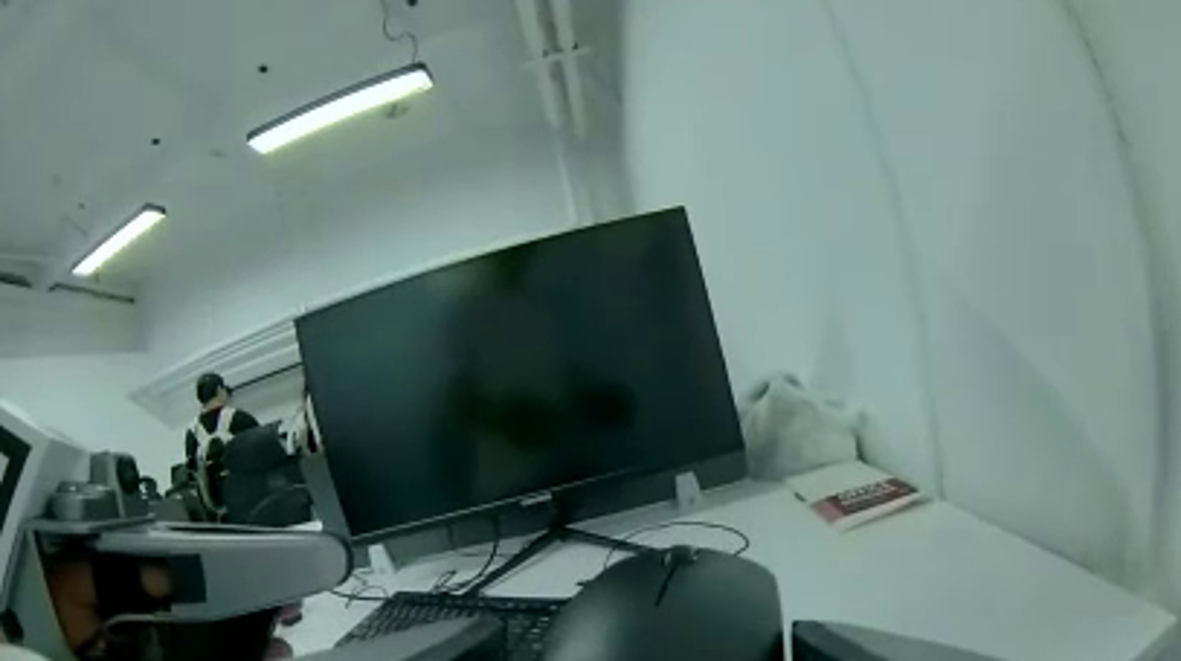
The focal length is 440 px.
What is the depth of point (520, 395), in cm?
57.4
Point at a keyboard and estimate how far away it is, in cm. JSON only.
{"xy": [526, 618], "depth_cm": 43.2}
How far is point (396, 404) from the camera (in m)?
0.555
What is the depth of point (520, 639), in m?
0.400
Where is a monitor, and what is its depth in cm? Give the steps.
Position in the image: (546, 369)
Opposite edges: (486, 255), (547, 500)
Span in the image = √((547 − 486)² + (500 − 255)²) = 252 px
True span ≈ 34.4 cm
Distance from the camera = focal length × true span ÷ span in the image = 440 × 34.4 ÷ 252 = 60.1 cm
